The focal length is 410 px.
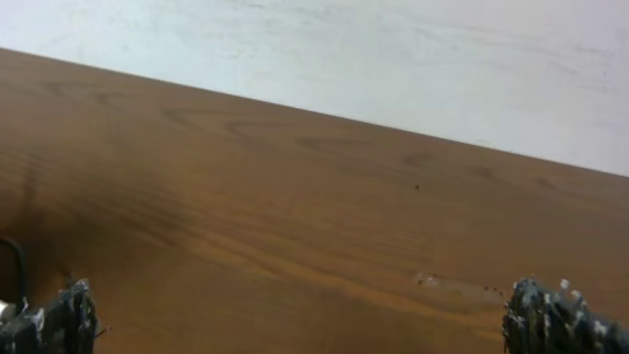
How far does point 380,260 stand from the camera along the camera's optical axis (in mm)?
363

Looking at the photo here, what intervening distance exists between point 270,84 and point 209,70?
0.099 metres

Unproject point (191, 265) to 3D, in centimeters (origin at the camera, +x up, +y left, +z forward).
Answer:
(-7.1, 9.8, 32.5)

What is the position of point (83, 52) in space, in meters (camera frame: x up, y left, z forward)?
(0.206, 0.383, 0.659)

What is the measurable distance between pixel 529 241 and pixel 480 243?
0.184ft

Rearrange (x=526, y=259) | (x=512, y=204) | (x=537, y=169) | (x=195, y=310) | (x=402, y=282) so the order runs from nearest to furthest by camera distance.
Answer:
(x=195, y=310)
(x=402, y=282)
(x=526, y=259)
(x=512, y=204)
(x=537, y=169)

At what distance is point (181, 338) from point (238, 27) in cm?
45.5

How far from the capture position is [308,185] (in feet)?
1.470

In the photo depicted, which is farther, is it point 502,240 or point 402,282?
point 502,240

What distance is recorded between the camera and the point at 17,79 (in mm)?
577

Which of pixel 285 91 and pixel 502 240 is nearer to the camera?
pixel 502 240

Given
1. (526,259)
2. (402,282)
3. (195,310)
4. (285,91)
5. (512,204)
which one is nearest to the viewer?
(195,310)

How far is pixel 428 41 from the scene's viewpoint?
550mm

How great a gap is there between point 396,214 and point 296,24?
31.0cm

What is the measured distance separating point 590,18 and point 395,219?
13.84 inches

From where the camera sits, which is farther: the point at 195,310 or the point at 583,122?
the point at 583,122

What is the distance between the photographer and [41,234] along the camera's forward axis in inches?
12.90

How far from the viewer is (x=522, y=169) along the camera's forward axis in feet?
1.817

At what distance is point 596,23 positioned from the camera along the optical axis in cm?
50.7

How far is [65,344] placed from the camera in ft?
0.262

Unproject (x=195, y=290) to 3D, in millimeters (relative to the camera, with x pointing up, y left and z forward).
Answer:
(-85, 89, 303)

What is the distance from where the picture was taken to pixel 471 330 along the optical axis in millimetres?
313

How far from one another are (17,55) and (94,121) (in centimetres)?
30.5
